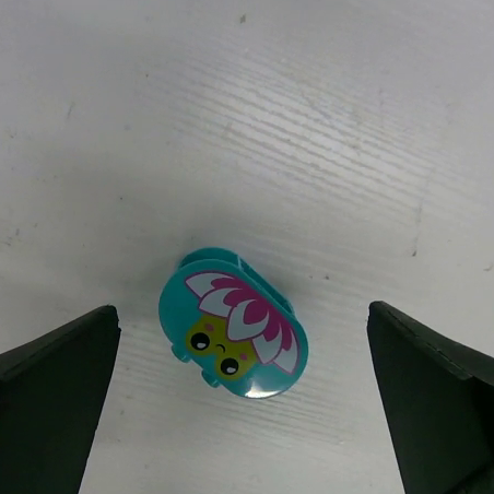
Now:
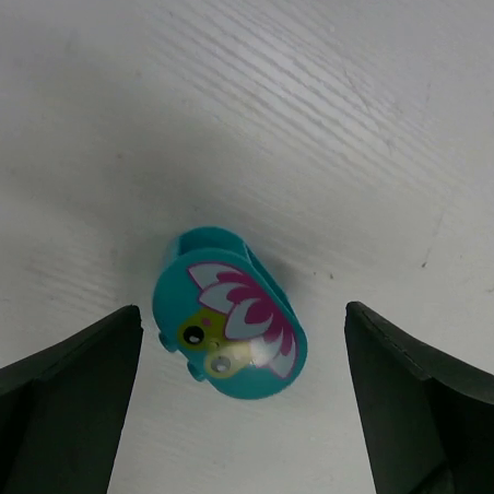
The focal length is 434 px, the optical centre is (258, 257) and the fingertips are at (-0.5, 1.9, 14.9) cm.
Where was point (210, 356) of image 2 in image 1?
[218, 360]
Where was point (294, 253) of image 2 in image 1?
[288, 260]
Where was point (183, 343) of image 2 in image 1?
[192, 351]
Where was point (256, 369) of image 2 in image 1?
[262, 367]
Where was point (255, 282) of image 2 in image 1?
[246, 285]
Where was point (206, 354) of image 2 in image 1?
[214, 358]
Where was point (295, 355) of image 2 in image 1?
[297, 349]
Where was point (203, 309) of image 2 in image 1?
[205, 316]
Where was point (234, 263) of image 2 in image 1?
[225, 270]
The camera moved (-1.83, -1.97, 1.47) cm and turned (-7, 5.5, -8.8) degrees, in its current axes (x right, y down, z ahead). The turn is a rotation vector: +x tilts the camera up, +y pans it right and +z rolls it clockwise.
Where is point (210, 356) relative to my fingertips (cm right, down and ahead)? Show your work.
Match in image 1: (218, 360)
Lens distortion: small
Without the rotation = (218, 360) rotated by (7, -5.5, 8.8) degrees = (166, 296)
Parallax in y = 296 - 356 = -60 px
Pixels from centre = 296 - 257 = 39 px
Depth = (focal length × move down - pixels from centre × move ahead) / parallax = (434 × (-1.97) - 39 × 1.47) / (-60) = (-854.98 - 57.33) / (-60) = -912.31 / (-60) = 15.2 cm
Right of the camera = (x - centre x) × depth / focal length = (210 - 258) × 15.2 / 434 = -1.7 cm
Down from the camera = (y - centre y) × depth / focal length = (356 - 257) × 15.2 / 434 = 3.5 cm
Offset = (right, down, depth) - fingertips = (-1.7, 3.5, 15.2) - (-0.5, 1.9, 14.9) = (-1.2, 1.6, 0.3) cm
Between the fingers? maybe
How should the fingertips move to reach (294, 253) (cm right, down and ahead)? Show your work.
Match in image 1: (288, 260)
Lens distortion: small
Without the rotation = (288, 260) rotated by (7, -5.5, 8.8) degrees = (250, 208)
Parallax in y = 208 - 253 = -45 px
Pixels from centre = 208 - 257 = -49 px
Depth = (focal length × move down - pixels from centre × move ahead) / parallax = (434 × (-1.97) - (-49) × 1.47) / (-45) = (-854.98 - (-72.03)) / (-45) = -782.95 / (-45) = 17.4 cm
Right of the camera = (x - centre x) × depth / focal length = (294 - 258) × 17.4 / 434 = 1.4 cm
Down from the camera = (y - centre y) × depth / focal length = (253 - 257) × 17.4 / 434 = -0.2 cm
Offset = (right, down, depth) - fingertips = (1.4, -0.2, 17.4) - (-0.5, 1.9, 14.9) = (1.9, -2.1, 2.5) cm
Between the fingers? no
